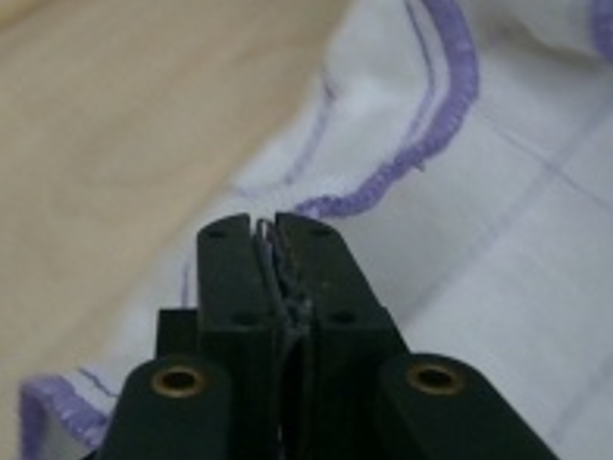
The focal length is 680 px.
The distance from the camera to the point at (51, 320) is 17.3 cm.
When the point at (514, 442) and the point at (298, 395) are compared by distance to the camera, the closer is the point at (514, 442).
The straight-line distance between the point at (405, 373) and the point at (514, 442) is 1.3 cm.
The camera depth at the point at (501, 289) is 19.9 cm.
The distance separating the point at (501, 289) and the point at (320, 442) is roughly 13.0 cm.
The distance of the point at (298, 395) from the point at (326, 358) is about 0.9 cm.
In camera coordinates, the point at (326, 358) has a depth of 7.9 cm.
In camera coordinates, the point at (320, 442) has a depth of 8.0 cm.
